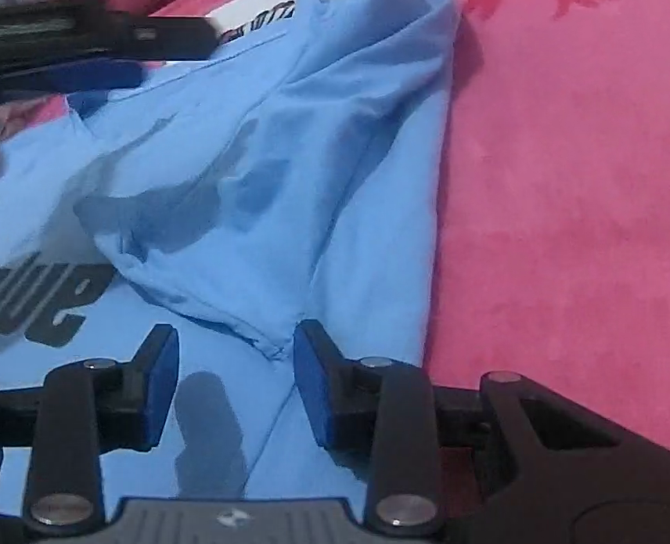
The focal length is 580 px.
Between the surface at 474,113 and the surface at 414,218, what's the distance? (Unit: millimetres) ~54 millimetres
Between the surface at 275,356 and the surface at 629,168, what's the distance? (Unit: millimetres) ~110 millimetres
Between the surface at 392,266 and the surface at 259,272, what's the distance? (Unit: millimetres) ~45 millimetres
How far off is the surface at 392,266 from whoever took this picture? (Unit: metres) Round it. I'd say 0.16 metres.
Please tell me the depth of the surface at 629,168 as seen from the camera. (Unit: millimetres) Its depth is about 145 millimetres.
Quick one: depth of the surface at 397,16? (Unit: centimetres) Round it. Somewhere near 20 centimetres.
